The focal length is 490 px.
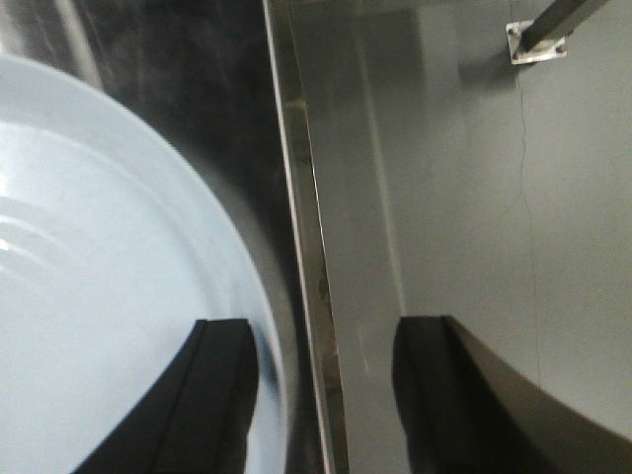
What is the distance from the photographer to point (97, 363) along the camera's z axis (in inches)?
5.69

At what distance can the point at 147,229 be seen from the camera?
146 mm

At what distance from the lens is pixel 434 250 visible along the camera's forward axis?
94.6 centimetres

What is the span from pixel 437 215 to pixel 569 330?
32.6 cm

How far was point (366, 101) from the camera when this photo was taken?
3.104 feet

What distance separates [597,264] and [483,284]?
0.220 m

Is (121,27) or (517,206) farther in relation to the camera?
(517,206)

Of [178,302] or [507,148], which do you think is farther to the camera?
[507,148]

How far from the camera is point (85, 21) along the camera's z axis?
0.514 ft

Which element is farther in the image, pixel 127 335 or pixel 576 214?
pixel 576 214

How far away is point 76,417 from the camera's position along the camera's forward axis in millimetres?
143

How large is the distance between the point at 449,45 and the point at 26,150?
927 millimetres

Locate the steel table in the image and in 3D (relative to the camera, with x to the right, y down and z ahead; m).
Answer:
(296, 197), at (-0.006, -0.007, 0.147)

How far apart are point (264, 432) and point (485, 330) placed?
887mm

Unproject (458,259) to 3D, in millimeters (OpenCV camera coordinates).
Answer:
(271, 75, 942)

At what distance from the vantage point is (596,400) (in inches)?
37.26

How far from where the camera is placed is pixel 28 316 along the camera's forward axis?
146mm

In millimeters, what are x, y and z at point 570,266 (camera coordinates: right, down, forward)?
(480, 87, 943)
